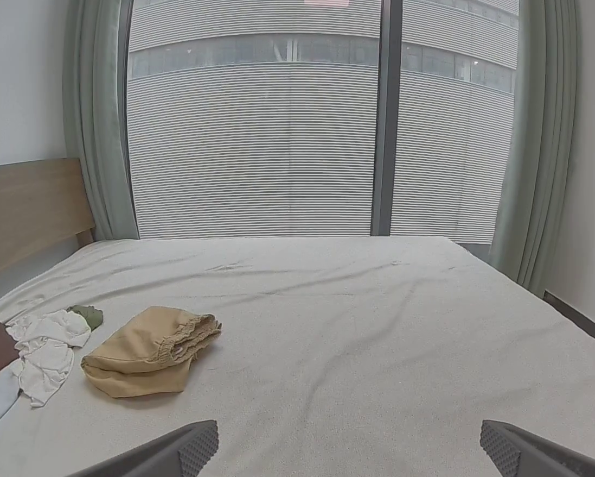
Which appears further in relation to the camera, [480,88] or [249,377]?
[480,88]

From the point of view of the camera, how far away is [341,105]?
1408mm

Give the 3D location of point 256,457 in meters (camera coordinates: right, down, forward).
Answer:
(-0.065, 0.280, 0.304)

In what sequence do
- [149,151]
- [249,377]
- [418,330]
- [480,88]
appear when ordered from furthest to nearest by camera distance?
[149,151], [480,88], [418,330], [249,377]

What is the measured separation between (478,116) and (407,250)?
2.778ft

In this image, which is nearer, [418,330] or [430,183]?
[418,330]

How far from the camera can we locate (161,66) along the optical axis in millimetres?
1384

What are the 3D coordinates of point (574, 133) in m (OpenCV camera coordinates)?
(1.465, -0.660, 1.069)

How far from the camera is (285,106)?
1418 mm

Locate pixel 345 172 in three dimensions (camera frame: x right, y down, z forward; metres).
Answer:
(0.244, -0.351, 1.480)

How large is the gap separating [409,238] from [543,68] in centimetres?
118.4

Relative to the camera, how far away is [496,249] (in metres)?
1.297

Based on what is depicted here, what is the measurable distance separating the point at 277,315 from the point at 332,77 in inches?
49.48

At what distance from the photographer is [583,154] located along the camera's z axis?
3.328 ft

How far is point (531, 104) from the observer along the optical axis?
3.534 feet

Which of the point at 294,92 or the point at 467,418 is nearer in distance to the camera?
the point at 467,418

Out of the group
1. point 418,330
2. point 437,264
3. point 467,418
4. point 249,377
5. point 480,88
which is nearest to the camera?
point 467,418

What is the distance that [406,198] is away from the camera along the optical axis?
138.9cm

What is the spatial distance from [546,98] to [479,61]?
0.408 metres

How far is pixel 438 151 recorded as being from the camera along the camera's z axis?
131.5 cm

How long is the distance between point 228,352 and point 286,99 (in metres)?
1.281

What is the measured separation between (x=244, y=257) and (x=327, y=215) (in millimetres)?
591

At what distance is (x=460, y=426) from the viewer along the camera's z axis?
307 millimetres
